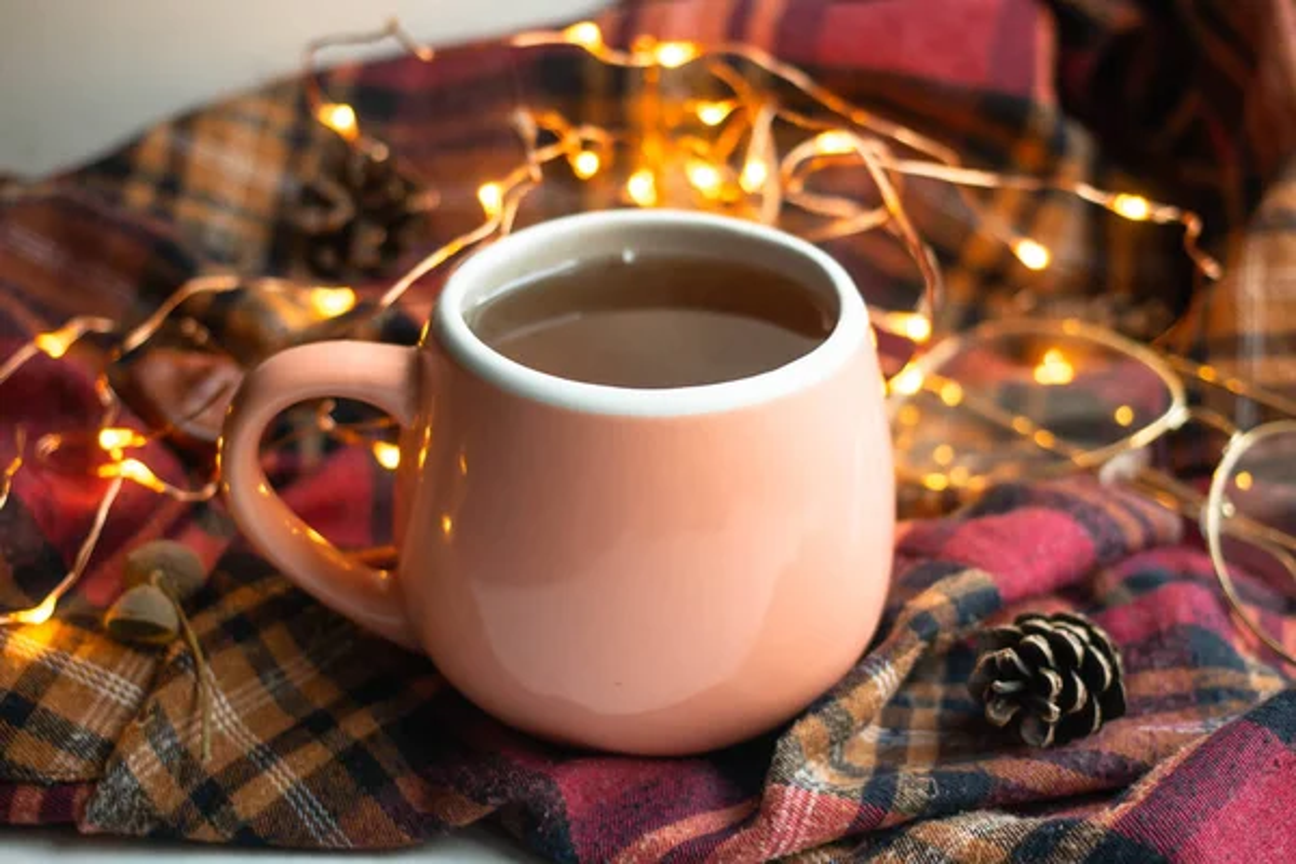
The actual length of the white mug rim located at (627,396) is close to 7.6 cm.
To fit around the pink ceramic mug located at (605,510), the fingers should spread 12.1 cm.
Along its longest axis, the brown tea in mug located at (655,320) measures 7.1 cm.
